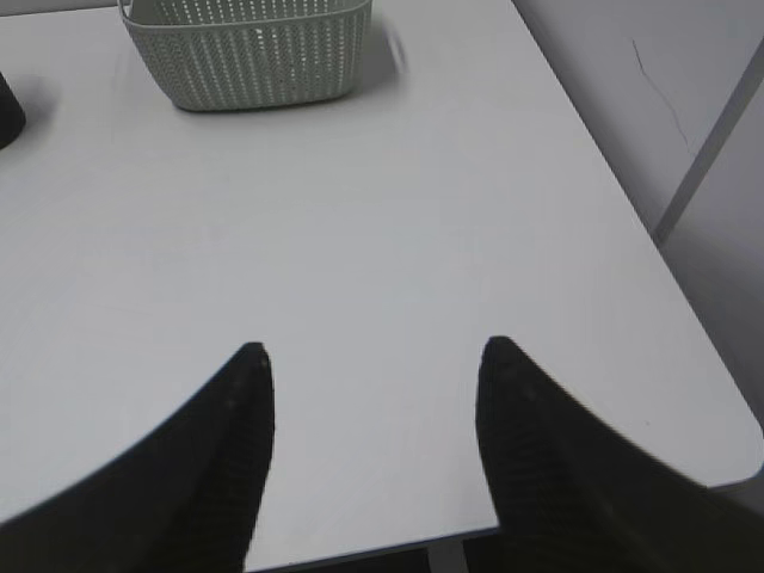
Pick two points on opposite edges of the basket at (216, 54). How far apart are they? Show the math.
Real size ≈ 18.0 cm
Opposite edges: (141, 55), (361, 55)
Size in pixels = 361 - 141 = 220 px
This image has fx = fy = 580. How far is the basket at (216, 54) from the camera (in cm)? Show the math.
Distance from the camera = focal length × real size / size in pixels = 580 × 18.0 / 220 = 47.5 cm
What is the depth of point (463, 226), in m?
0.448
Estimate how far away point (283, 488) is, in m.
0.330
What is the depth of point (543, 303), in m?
0.405
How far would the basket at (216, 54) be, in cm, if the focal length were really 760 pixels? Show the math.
Distance from the camera = focal length × real size / size in pixels = 760 × 18.0 / 220 = 62.2 cm
